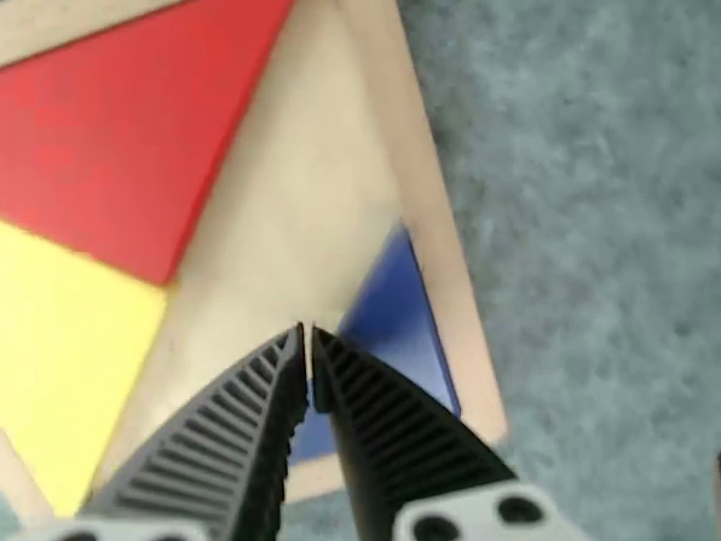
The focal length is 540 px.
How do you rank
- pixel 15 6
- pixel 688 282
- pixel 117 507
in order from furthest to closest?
pixel 688 282, pixel 15 6, pixel 117 507

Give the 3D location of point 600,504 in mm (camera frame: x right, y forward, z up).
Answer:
(65, 147, -63)

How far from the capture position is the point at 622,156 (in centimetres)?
12.0

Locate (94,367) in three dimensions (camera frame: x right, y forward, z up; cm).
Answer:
(-6.2, 12.8, -2.3)

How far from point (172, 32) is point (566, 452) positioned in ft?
0.44

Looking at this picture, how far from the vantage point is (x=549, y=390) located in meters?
0.14

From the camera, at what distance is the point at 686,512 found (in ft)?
0.49

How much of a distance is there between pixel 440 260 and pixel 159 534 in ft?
0.26

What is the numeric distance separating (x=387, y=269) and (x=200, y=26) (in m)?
0.06

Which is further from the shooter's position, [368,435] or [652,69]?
[652,69]

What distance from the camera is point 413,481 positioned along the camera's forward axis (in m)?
0.08

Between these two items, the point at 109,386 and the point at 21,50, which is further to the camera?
the point at 109,386

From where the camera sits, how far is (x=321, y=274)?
12.6 cm

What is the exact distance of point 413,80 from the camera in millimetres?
114

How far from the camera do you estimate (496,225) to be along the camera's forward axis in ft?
0.41

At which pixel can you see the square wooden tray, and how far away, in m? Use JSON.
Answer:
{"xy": [443, 223], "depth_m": 0.123}

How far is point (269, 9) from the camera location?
10.7 cm

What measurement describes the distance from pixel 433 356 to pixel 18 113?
10.3 cm
